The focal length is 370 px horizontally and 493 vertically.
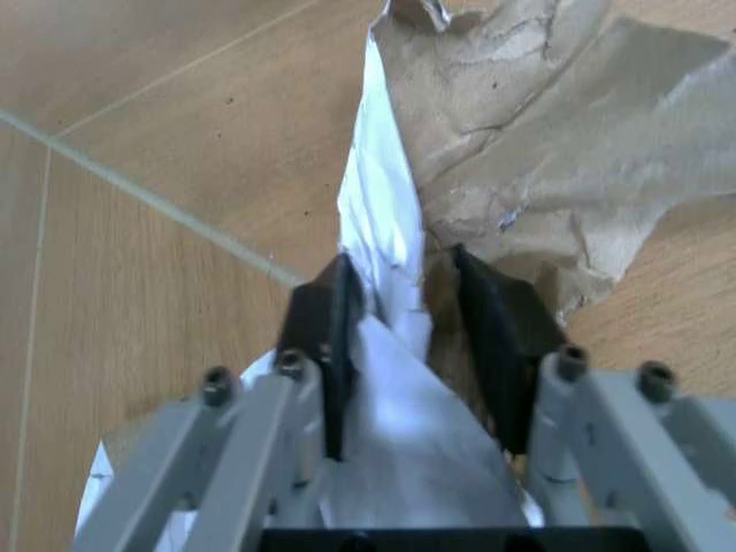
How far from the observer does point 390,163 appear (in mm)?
132

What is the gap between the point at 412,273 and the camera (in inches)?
4.92

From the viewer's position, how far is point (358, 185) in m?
0.135

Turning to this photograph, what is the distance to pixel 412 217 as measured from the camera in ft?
0.417

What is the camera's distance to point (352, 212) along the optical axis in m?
0.136

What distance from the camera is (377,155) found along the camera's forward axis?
0.135 metres

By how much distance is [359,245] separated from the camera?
5.24 inches

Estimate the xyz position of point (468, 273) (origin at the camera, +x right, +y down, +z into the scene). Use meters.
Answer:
(0.035, -0.002, 0.125)

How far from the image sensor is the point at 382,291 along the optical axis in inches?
5.06

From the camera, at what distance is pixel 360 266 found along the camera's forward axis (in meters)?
0.132
